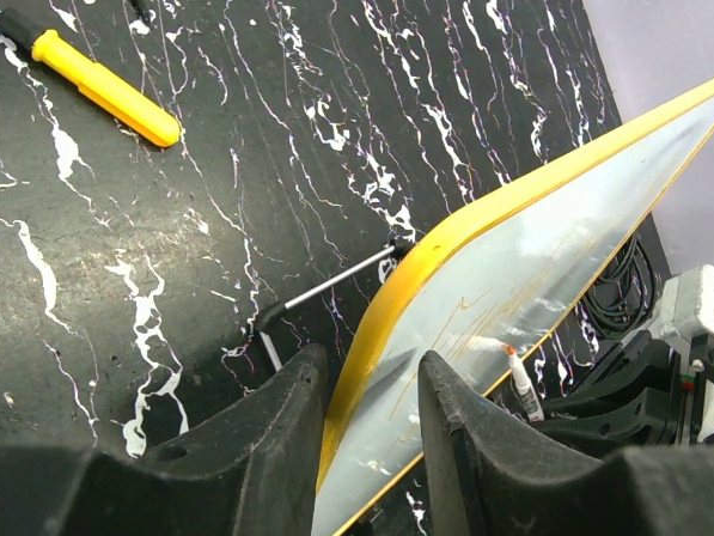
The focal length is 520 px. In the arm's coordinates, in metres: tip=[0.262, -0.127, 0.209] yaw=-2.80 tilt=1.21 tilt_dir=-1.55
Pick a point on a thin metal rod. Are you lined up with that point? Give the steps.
Thin metal rod: at (385, 251)
Spot straight below the gripper: (156, 378)
Offset right in the picture ~ 0.170 m
Offset up in the picture ~ 0.107 m
Picture right, in the arm's axes = (cos(yaw), sin(yaw)) = (cos(-2.80), sin(-2.80)) = (-0.942, -0.335)
Picture up, in the arm's axes = (-sin(yaw), cos(yaw)) = (0.335, -0.942)
Move = offset right * picture right + offset up * picture up = 0.170 * (-0.942, -0.335) + 0.107 * (0.335, -0.942) = (-0.124, -0.158) m
Target = tip + move = (0.262, -0.127) + (-0.124, -0.158) = (0.138, -0.285) m
Length of the move = sqrt((-0.124)**2 + (-0.158)**2) = 0.201 m
Lined up (within 0.02 m)? 0.201 >= 0.02, so no
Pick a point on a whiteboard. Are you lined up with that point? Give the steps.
Whiteboard: at (459, 274)
Spot straight below the gripper: (156, 378)
Offset right in the picture ~ 0.001 m
Offset up in the picture ~ 0.017 m
Picture right, in the arm's axes = (cos(yaw), sin(yaw)) = (cos(-2.80), sin(-2.80)) = (-0.942, -0.335)
Picture up, in the arm's axes = (-sin(yaw), cos(yaw)) = (0.335, -0.942)
Move = offset right * picture right + offset up * picture up = 0.001 * (-0.942, -0.335) + 0.017 * (0.335, -0.942) = (0.005, -0.016) m
Target = tip + move = (0.262, -0.127) + (0.005, -0.016) = (0.267, -0.143) m
Length of the move = sqrt(0.005**2 + (-0.016)**2) = 0.017 m
Lined up (within 0.02 m)? 0.017 < 0.02, so yes
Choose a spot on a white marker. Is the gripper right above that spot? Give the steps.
White marker: at (523, 391)
Spot straight below the gripper: (156, 378)
Offset right in the picture ~ 0.211 m
Offset up in the picture ~ -0.006 m
Picture right, in the arm's axes = (cos(yaw), sin(yaw)) = (cos(-2.80), sin(-2.80)) = (-0.942, -0.335)
Picture up, in the arm's axes = (-sin(yaw), cos(yaw)) = (0.335, -0.942)
Move = offset right * picture right + offset up * picture up = 0.211 * (-0.942, -0.335) + (-0.006) * (0.335, -0.942) = (-0.201, -0.065) m
Target = tip + move = (0.262, -0.127) + (-0.201, -0.065) = (0.061, -0.192) m
Length of the move = sqrt((-0.201)**2 + (-0.065)**2) = 0.211 m
Lined up (within 0.02 m)? 0.211 >= 0.02, so no
